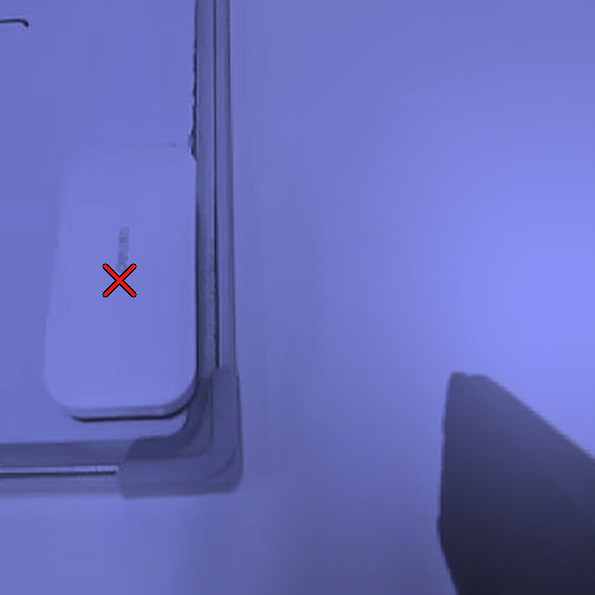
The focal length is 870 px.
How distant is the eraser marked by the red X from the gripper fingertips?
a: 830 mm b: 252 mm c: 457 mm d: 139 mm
b
